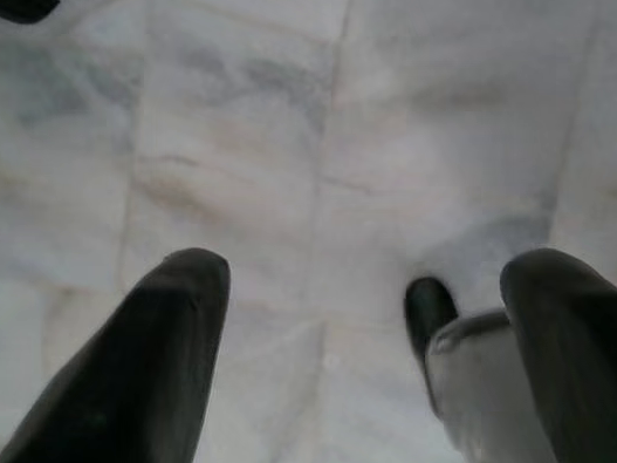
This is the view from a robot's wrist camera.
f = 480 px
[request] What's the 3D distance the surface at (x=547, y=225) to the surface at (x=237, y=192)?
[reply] 424 mm
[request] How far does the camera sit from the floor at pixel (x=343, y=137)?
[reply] 657 mm
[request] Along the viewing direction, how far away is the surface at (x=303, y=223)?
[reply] 666 mm
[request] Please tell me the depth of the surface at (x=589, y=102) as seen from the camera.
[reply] 602 mm
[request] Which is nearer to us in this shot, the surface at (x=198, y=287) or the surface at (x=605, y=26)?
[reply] the surface at (x=198, y=287)
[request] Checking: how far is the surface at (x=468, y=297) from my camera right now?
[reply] 625 mm
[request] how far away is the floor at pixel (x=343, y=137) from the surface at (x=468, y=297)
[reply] 274 mm
